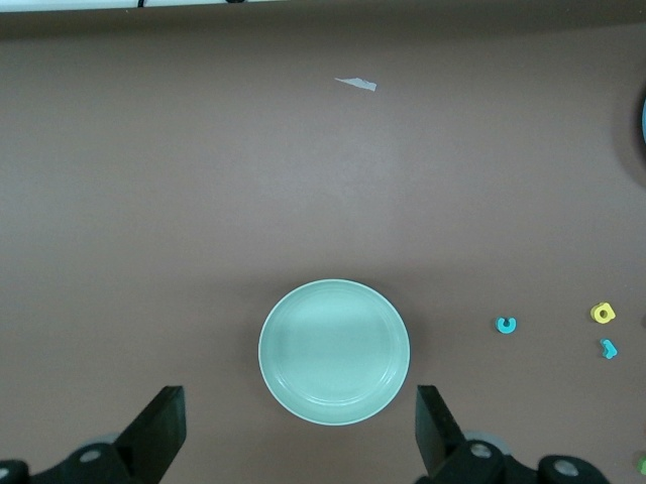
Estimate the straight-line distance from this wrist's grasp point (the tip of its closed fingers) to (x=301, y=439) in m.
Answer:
0.434

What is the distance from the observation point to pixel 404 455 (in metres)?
0.542

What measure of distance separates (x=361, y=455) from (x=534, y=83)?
55.2 centimetres

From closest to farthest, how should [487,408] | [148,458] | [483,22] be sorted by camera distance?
[148,458]
[483,22]
[487,408]

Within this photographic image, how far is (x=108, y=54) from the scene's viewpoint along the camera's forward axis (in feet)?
1.674

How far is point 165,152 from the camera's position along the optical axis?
51.9 cm

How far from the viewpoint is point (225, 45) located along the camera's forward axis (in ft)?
1.663

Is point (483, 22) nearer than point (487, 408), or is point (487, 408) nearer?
point (483, 22)

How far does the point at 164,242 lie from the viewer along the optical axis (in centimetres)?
52.8

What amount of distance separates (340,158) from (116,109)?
30.5 cm

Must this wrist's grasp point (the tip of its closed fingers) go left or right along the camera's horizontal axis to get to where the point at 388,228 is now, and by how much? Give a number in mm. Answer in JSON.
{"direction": "right", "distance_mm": 93}

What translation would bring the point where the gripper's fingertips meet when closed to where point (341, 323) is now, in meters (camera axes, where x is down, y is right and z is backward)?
(0.041, 0.031, -0.360)

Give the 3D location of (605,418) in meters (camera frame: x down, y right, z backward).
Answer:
(0.238, 0.384, -0.534)

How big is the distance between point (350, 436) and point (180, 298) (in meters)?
0.303

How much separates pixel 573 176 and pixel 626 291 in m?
0.171

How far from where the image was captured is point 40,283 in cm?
53.5

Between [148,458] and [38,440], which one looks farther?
[38,440]

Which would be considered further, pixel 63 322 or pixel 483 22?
pixel 63 322

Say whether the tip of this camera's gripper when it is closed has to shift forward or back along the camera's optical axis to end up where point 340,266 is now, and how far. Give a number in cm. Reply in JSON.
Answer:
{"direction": "forward", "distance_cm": 36.1}

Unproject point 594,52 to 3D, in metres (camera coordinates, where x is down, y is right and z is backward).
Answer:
(-0.249, 0.344, -0.498)

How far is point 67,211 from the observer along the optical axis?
52.7 centimetres

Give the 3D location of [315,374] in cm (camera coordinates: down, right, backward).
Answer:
(17.4, -1.5, -53.1)

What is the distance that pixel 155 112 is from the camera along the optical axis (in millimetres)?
515

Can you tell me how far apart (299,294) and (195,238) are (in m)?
0.160

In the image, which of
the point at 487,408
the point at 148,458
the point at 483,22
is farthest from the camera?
the point at 487,408

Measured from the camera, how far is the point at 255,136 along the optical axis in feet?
1.689

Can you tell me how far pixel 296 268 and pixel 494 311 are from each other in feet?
0.895
